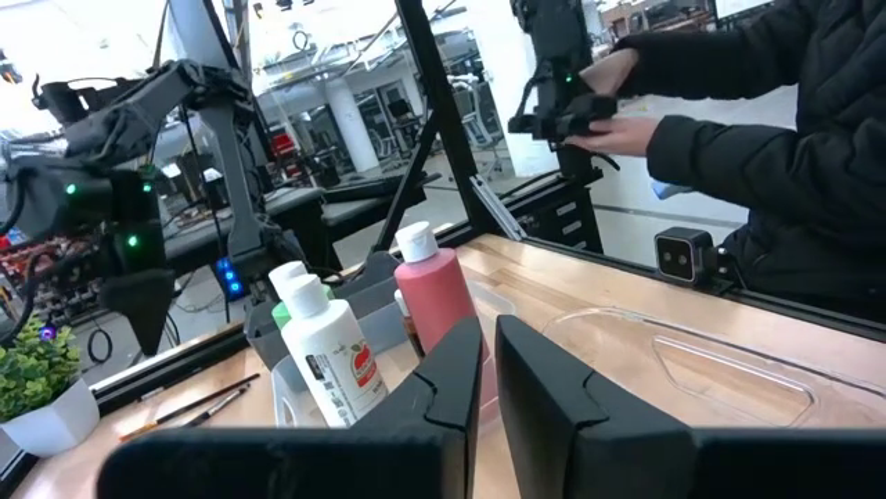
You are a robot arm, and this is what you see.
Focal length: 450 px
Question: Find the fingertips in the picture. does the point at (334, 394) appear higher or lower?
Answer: lower

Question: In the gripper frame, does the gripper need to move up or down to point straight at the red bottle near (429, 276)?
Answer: down

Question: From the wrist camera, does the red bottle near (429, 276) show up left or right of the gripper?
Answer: left

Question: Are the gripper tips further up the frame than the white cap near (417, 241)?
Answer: nope

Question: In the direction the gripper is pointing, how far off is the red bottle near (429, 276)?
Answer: 22.3 cm

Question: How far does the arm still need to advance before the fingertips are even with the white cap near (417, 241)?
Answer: 24.2 cm

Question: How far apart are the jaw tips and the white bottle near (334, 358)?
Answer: 23.7 cm

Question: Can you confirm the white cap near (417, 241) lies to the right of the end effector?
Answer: nope

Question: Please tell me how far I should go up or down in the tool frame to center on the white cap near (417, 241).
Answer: down by 5.8 cm

